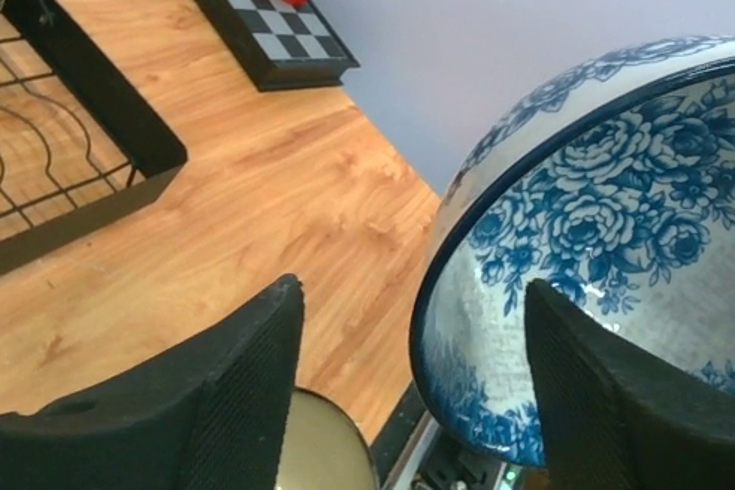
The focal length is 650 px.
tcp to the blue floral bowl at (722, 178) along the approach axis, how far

About 3.4cm.

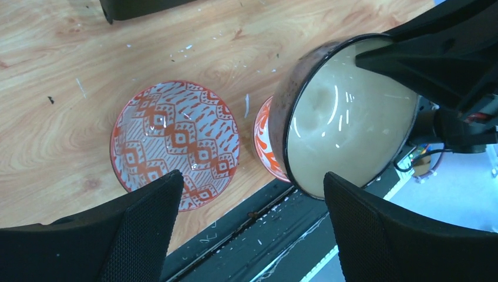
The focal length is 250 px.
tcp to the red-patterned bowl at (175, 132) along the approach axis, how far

About 9.8cm.

